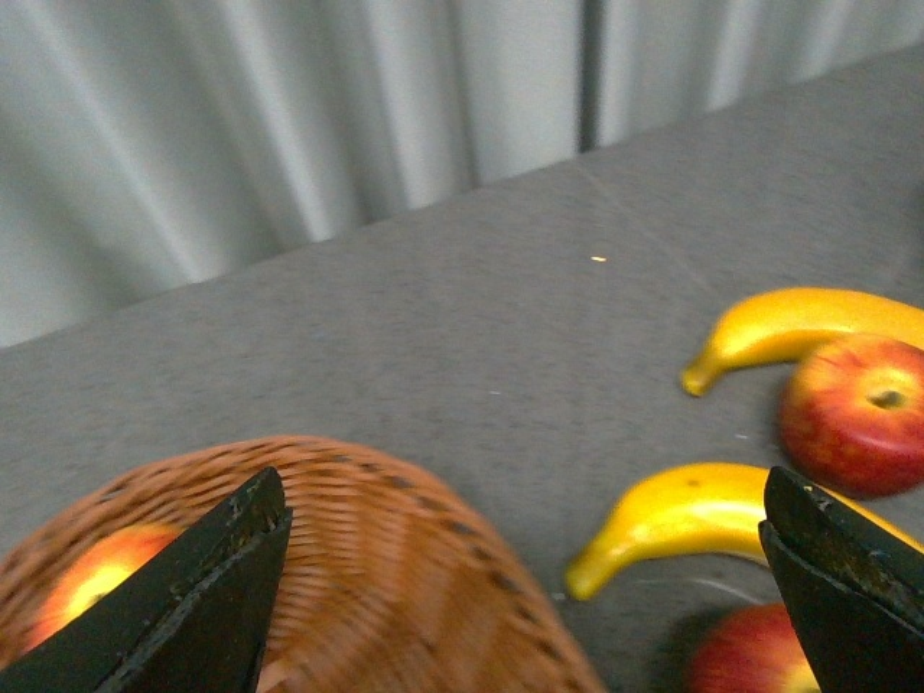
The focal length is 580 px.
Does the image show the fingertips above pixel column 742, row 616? Yes.
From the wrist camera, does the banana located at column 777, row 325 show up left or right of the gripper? Looks like right.
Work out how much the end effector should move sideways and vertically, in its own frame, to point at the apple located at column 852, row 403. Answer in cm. To line the gripper up with the apple located at column 852, row 403 in its own frame, it should move 15.8 centimeters to the right and 7.1 centimeters down.
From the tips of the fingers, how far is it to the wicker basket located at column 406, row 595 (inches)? Close to 6.5 inches.
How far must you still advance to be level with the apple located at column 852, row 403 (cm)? Roughly 12.3 centimeters ahead of the tips.
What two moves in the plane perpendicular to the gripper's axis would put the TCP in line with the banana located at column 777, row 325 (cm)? Shift 16.3 centimeters to the right and 7.3 centimeters down.
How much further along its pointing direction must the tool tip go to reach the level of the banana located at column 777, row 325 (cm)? 20.0 centimeters in the pointing direction.
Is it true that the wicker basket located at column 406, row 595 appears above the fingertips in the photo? No.
